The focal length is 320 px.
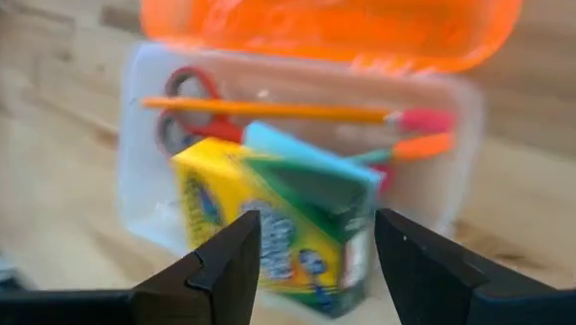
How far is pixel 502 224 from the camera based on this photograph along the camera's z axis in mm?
155

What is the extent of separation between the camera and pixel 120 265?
299 millimetres

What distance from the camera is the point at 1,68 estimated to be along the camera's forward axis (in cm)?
39.4

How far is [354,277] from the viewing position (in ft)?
0.505

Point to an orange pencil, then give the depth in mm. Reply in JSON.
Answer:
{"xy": [266, 109], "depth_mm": 204}

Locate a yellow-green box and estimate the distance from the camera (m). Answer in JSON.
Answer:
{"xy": [271, 231], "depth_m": 0.153}

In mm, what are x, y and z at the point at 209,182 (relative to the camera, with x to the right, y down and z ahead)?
(-40, 10, 165)

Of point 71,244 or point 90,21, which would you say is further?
point 71,244

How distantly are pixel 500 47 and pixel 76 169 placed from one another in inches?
14.52

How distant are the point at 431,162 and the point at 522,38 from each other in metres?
0.071

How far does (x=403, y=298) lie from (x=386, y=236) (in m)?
0.018

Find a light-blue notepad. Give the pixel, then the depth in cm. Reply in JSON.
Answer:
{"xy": [301, 158], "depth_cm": 16.4}

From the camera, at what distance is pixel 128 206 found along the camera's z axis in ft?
0.949

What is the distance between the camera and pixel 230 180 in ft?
0.518

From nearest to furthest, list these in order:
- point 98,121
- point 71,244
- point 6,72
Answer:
point 98,121 < point 71,244 < point 6,72

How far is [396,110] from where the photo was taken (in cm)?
17.5

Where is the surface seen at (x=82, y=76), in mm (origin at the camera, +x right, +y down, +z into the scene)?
(-201, -84, 317)

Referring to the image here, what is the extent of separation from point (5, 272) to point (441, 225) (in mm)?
510

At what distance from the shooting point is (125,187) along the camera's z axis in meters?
0.290

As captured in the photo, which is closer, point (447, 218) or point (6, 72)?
point (447, 218)
